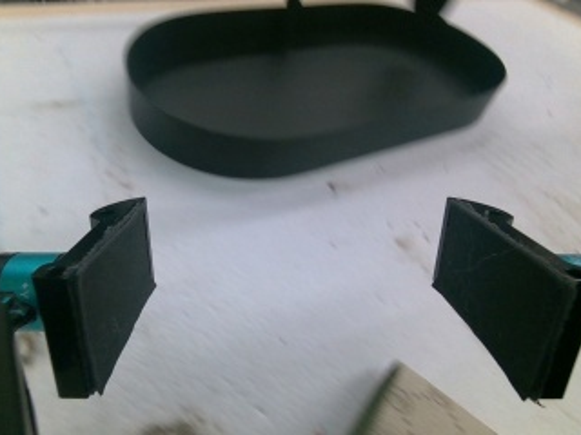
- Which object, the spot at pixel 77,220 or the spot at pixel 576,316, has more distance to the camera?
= spot at pixel 77,220
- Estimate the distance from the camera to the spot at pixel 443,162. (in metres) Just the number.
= 0.272
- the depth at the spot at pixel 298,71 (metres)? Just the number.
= 0.318
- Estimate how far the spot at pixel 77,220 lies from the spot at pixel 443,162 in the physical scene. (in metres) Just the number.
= 0.227
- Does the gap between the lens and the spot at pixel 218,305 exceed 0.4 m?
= No.
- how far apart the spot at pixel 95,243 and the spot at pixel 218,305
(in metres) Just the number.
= 0.098
